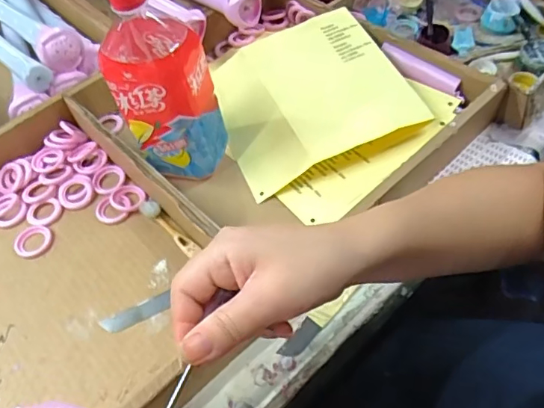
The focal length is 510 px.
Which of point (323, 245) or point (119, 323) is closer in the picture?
point (323, 245)

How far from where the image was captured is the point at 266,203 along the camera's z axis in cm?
53.5

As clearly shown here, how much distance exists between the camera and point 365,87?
58.1cm

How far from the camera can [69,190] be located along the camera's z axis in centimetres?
56.5

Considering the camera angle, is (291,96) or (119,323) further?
(291,96)

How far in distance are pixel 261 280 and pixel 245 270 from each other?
0.041 feet

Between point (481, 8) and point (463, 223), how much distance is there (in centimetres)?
48.6

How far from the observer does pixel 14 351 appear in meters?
0.46

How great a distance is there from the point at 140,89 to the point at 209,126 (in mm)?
87

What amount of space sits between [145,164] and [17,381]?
227 millimetres

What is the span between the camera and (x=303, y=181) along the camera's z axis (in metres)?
0.54

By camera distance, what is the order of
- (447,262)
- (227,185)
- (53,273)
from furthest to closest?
(227,185), (53,273), (447,262)

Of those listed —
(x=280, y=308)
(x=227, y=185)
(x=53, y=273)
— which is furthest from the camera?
(x=227, y=185)

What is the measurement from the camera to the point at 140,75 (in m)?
0.45

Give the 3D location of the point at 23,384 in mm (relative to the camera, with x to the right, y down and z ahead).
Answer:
(-214, 155, 444)

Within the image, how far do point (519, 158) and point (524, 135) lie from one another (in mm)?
36

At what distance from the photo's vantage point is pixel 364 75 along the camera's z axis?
1.954ft

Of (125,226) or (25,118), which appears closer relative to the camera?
(125,226)

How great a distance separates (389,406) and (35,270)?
0.39 m

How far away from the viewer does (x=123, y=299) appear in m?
0.48

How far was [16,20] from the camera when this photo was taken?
0.68 meters

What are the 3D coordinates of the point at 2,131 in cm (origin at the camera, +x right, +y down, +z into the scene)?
(-30.8, -8.3, 57.4)

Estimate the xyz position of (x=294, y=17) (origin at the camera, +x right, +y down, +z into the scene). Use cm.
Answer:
(3.1, -26.5, 70.9)
